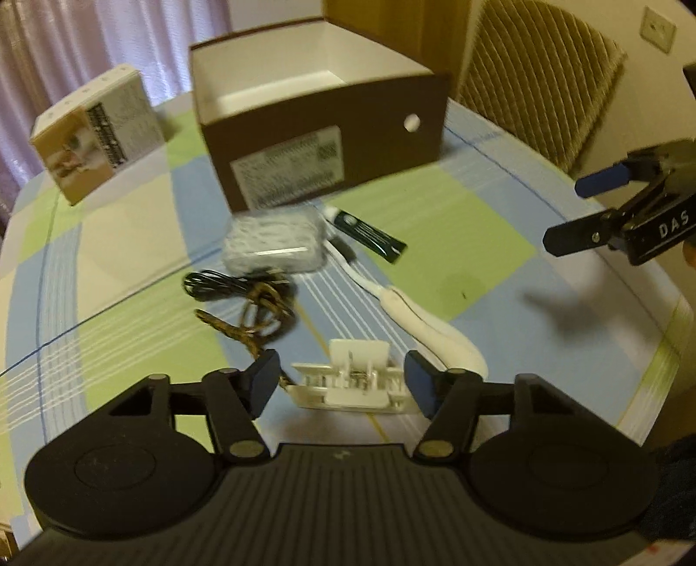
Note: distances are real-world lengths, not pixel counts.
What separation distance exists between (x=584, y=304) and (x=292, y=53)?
578 mm

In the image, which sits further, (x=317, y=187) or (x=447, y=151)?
(x=447, y=151)

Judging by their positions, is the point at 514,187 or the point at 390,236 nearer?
the point at 390,236

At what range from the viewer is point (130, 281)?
28.0 centimetres

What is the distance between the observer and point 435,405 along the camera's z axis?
3.88 inches

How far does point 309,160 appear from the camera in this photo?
0.944 ft

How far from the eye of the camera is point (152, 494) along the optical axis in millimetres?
42

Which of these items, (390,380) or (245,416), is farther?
(390,380)

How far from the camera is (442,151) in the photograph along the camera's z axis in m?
0.376

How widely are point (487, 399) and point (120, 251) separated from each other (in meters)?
0.369

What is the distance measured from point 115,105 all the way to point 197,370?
375 millimetres

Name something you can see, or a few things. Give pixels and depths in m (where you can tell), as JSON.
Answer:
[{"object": "dark green tube", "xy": [369, 233], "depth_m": 0.288}, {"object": "white plastic clip", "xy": [350, 378], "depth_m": 0.174}, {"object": "box", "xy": [322, 130], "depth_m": 0.267}, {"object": "clear bubble-wrap packet", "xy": [274, 244]}, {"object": "smaller printed carton", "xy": [96, 130], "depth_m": 0.317}, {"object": "white toothbrush", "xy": [417, 317], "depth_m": 0.233}]

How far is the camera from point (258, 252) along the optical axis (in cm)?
26.5

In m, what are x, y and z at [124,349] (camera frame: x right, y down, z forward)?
(-0.195, 0.065, 0.239)

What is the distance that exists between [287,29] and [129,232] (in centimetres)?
41.9

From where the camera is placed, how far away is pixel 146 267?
289mm

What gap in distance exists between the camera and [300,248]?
0.267 metres

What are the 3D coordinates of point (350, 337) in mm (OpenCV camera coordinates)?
(6, 45, 243)
